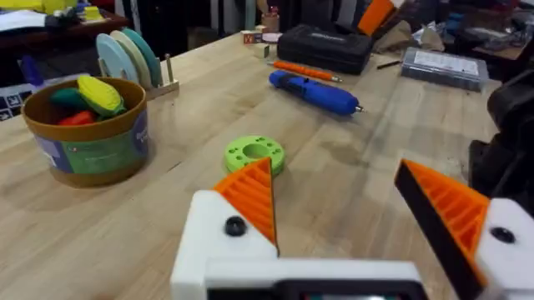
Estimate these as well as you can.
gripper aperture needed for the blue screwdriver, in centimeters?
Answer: 4.6 cm
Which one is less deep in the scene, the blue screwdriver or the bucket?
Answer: the bucket
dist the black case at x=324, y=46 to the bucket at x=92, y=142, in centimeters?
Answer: 60.5 cm
